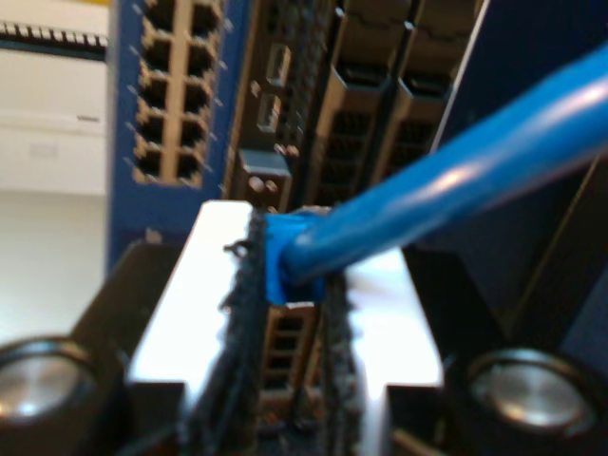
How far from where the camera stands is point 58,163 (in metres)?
3.03

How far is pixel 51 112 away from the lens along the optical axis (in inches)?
114.14

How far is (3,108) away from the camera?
9.357ft

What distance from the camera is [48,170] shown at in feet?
9.95

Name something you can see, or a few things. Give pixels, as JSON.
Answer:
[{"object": "cable", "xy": [446, 185]}]

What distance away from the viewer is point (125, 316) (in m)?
0.07
